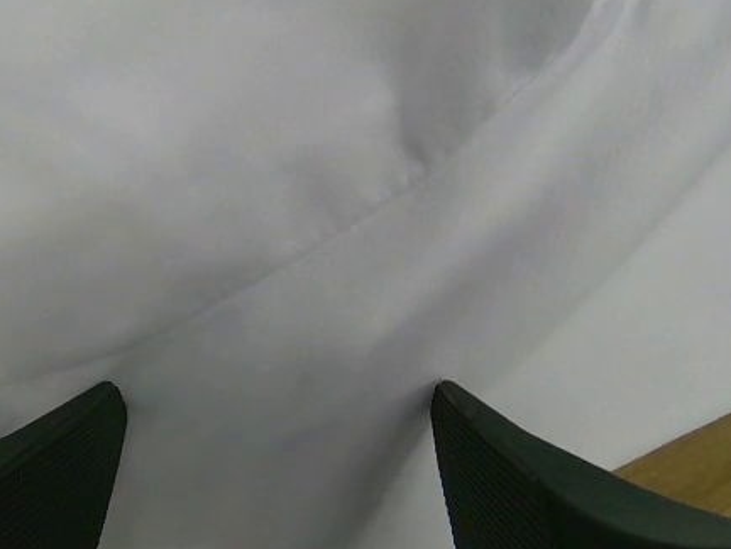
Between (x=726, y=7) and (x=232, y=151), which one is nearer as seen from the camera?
(x=232, y=151)

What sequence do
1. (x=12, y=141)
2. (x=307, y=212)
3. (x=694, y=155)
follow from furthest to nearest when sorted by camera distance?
(x=694, y=155)
(x=307, y=212)
(x=12, y=141)

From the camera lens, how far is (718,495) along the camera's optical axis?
0.625ft

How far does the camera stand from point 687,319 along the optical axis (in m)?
0.184

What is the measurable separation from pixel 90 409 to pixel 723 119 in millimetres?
165

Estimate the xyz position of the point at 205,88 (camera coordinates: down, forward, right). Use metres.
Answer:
(-0.040, 0.144, -0.035)

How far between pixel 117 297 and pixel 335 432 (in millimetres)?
62

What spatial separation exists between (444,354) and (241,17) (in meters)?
0.092

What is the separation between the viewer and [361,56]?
15.2 cm

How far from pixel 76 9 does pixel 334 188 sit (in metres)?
0.067

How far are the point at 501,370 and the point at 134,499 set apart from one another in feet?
0.321

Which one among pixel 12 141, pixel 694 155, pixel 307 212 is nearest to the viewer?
pixel 12 141

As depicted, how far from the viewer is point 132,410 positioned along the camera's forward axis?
0.152 metres

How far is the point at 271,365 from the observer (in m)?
0.156

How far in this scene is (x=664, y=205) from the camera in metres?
0.176

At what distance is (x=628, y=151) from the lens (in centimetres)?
16.9

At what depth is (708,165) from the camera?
17.9 centimetres

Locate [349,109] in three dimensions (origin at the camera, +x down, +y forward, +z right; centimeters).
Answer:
(-3.7, 15.3, -0.4)

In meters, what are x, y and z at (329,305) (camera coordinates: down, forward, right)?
(0.008, 0.157, -0.009)

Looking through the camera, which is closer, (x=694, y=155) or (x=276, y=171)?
(x=276, y=171)

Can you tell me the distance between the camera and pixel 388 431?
168mm

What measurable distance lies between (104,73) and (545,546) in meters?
0.122
